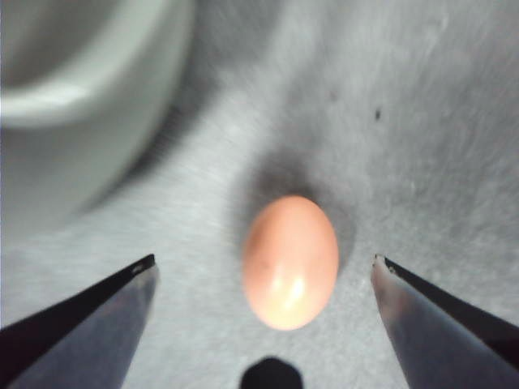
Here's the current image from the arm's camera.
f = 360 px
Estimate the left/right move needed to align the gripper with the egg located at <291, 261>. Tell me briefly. 11 mm to the right.
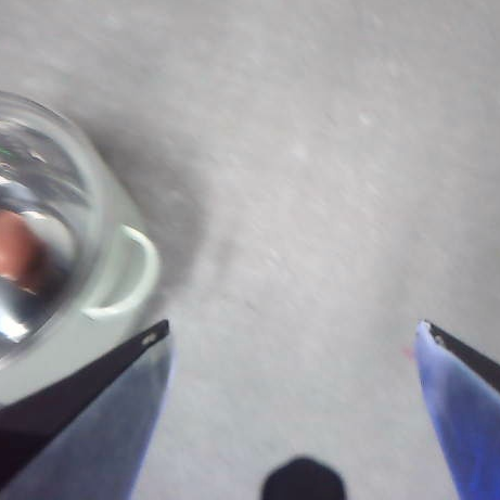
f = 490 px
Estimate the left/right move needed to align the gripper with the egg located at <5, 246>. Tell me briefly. 236 mm to the left.
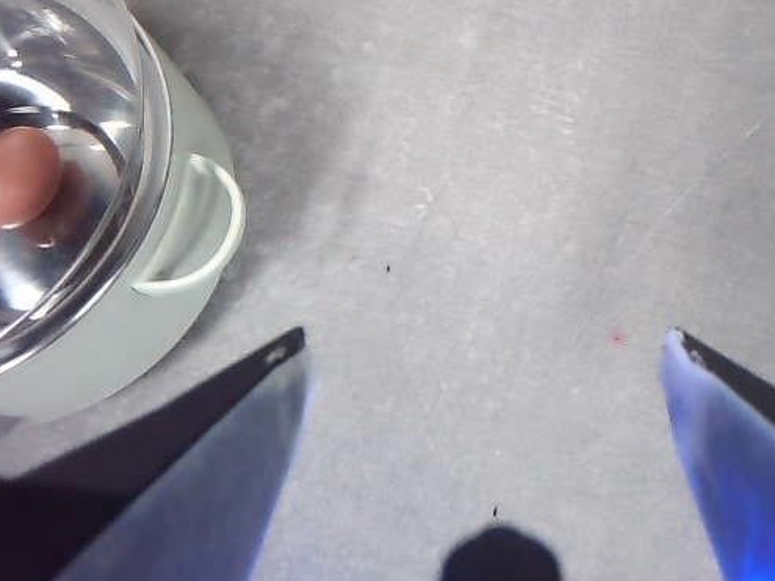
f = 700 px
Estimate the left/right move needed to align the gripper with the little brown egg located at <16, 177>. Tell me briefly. 255 mm to the left.
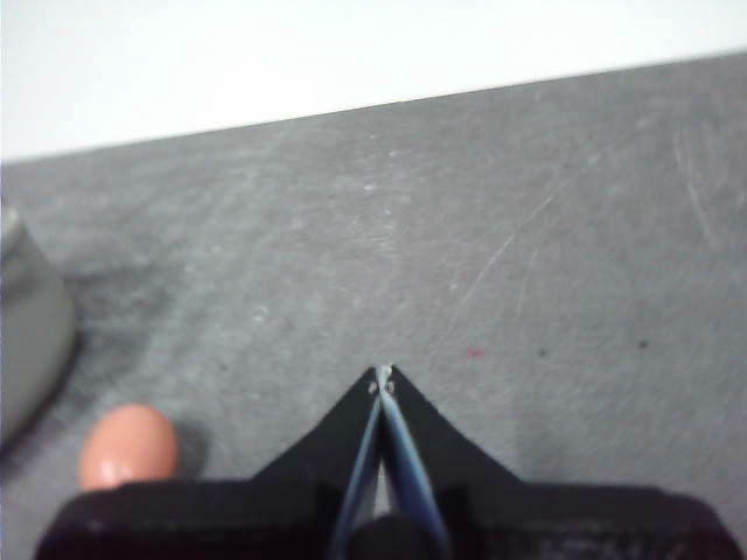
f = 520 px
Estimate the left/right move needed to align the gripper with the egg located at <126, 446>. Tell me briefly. 112 mm to the left.
